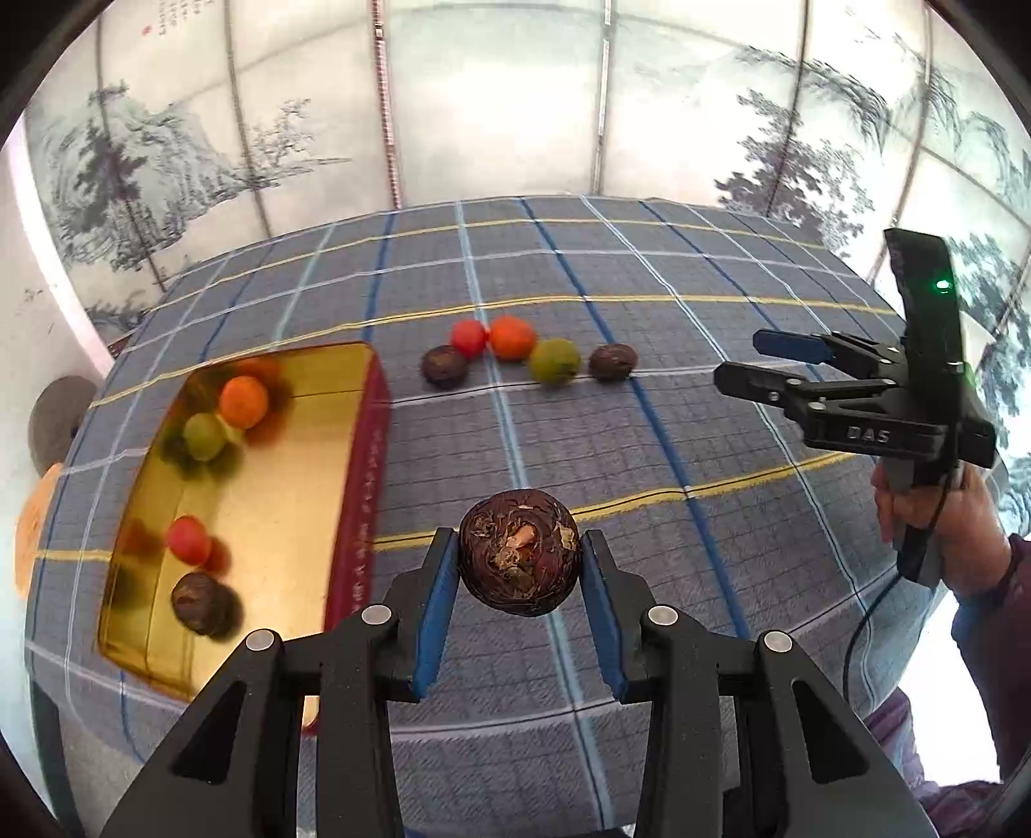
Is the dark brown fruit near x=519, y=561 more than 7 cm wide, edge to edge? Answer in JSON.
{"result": false}
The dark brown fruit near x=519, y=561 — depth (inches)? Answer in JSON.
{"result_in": 4}
